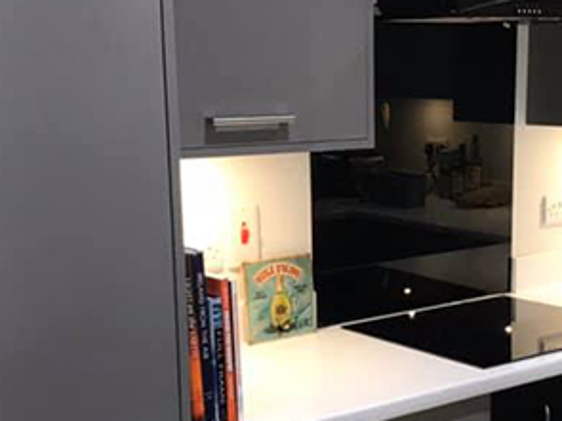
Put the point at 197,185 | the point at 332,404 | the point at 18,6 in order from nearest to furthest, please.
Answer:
the point at 18,6
the point at 332,404
the point at 197,185

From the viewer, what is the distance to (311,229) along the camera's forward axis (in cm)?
282

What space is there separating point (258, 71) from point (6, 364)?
752 millimetres

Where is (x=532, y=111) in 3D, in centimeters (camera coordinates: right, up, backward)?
(69, 27, -321)

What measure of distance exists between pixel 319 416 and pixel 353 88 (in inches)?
26.4

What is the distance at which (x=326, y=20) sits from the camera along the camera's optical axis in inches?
91.7

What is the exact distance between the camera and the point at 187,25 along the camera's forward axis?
216cm

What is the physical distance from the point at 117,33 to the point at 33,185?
0.27 meters

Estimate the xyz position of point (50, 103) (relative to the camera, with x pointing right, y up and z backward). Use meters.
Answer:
(-0.35, 0.16, -1.83)

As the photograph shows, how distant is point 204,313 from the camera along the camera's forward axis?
6.90 feet

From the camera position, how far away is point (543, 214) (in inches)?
130

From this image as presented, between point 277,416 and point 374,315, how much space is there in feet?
2.71

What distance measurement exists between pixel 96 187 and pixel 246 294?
0.85 meters

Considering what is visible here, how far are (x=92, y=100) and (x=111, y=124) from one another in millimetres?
49

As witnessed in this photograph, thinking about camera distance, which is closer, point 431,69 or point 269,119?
point 269,119

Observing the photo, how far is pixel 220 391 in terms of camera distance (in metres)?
2.10

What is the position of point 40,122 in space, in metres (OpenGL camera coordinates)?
(-0.36, 0.13, -1.83)

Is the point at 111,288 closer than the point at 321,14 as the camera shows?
Yes

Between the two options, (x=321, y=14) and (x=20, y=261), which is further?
(x=321, y=14)

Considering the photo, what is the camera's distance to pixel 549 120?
10.4 ft

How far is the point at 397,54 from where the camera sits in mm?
2875

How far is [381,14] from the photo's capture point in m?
2.75

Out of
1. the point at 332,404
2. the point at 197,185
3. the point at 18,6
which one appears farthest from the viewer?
the point at 197,185
